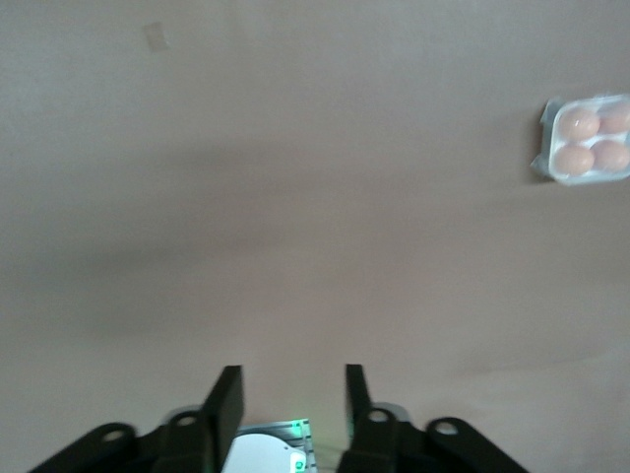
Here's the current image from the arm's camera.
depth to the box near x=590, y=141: 48.6cm
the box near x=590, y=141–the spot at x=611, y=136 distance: 2.4cm
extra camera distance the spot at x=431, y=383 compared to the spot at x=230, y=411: 53.3cm
